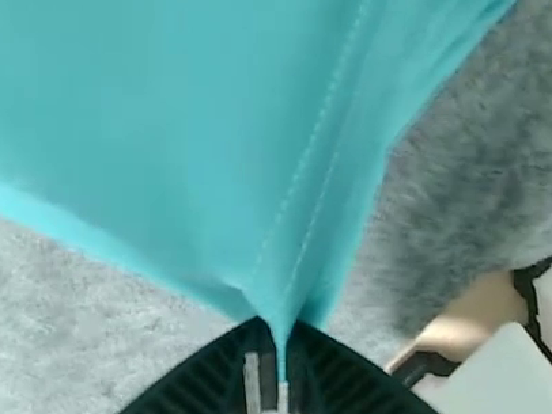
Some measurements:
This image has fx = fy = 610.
<question>Say whether the surface at (125, 270) sits closer to the lens than the surface at (263, 34) does. Answer yes or no.</question>
<answer>No.</answer>
<question>Determine the distance from the surface at (98, 270) to the surface at (449, 359). Answer in mm. No need to be exact. Number only.</question>
<answer>117</answer>
<question>Would you say the surface at (162, 410) is behind the surface at (18, 364), depth-wise, from the camera's view? Answer yes or no.</question>
<answer>No.</answer>
<question>Seen from the camera, which is farther off, the surface at (488, 359) or the surface at (449, 359)?</question>
<answer>surface at (449, 359)</answer>
